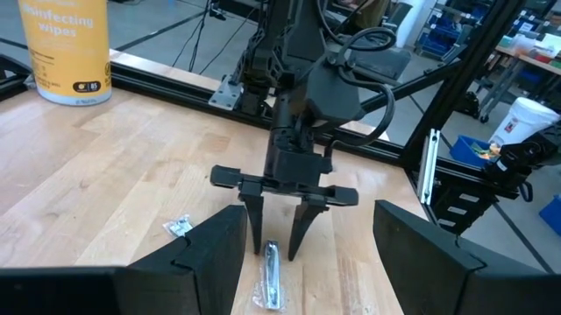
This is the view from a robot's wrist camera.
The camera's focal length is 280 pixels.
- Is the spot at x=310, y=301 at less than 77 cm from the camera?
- yes
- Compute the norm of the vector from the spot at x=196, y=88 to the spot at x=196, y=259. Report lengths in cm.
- about 59.6 cm
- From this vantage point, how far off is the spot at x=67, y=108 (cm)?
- about 46.3 cm
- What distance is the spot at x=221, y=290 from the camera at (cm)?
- about 7.6 cm
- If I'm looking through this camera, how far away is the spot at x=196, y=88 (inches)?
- about 23.9 in
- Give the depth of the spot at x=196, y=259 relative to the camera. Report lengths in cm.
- about 6.2 cm
